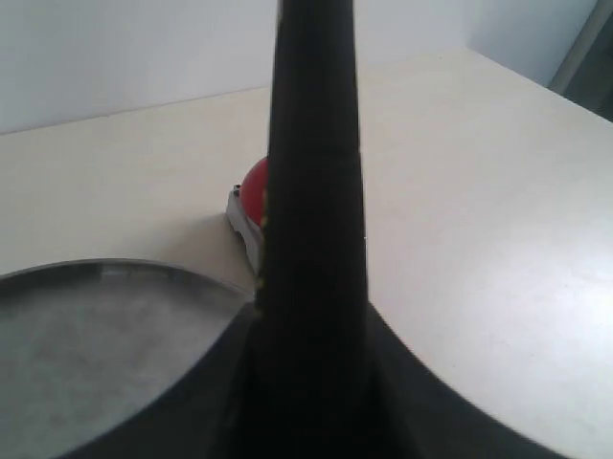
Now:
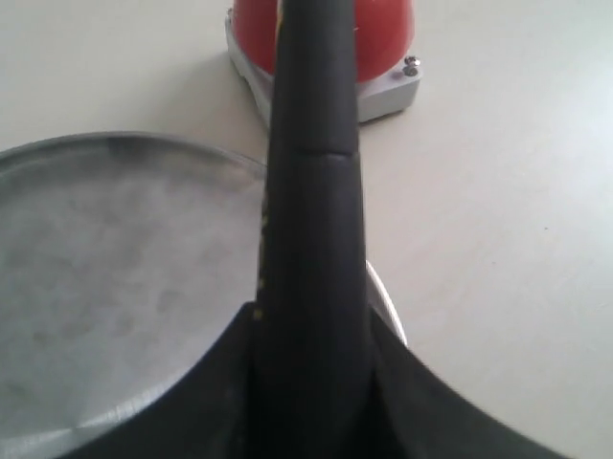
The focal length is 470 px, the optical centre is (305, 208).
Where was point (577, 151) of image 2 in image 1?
[472, 314]
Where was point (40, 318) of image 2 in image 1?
[55, 401]
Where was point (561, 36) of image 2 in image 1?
[458, 236]
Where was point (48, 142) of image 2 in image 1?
[78, 261]
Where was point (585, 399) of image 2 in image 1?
out of view
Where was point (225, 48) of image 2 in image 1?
[224, 210]
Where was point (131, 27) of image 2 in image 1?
[151, 186]
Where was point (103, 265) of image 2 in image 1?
[114, 362]
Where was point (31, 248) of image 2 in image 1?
[53, 342]
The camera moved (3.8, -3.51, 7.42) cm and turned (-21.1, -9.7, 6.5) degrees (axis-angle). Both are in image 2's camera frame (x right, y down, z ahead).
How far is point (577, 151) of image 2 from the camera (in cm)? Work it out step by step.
Same point in image 1: (472, 314)
Lens distortion: small
Corrected for the turn = (472, 314) rotated by (21.1, 9.7, -6.5) degrees = (569, 114)
Parallax in y = 114 - 151 = -37 px
Pixels from centre = 114 - 208 = -94 px
Depth = (focal length · move down - pixels from centre · move ahead) / parallax = (470 · (-3.51) - (-94) · 7.42) / (-37) = (-1649.7 - (-697.48)) / (-37) = -952.22 / (-37) = 25.7 cm
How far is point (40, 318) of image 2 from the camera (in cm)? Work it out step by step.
Same point in image 1: (55, 401)
Lens distortion: small
Corrected for the turn = (55, 401) rotated by (21.1, 9.7, -6.5) degrees = (176, 231)
Parallax in x = 176 - 40 = 136 px
Pixels from centre = 176 - 305 = -129 px
Depth = (focal length · move right - pixels from centre · move ahead) / parallax = (470 · 3.8 - (-129) · 7.42) / 136 = (1786 - (-957.18)) / 136 = 2743.18 / 136 = 20.2 cm
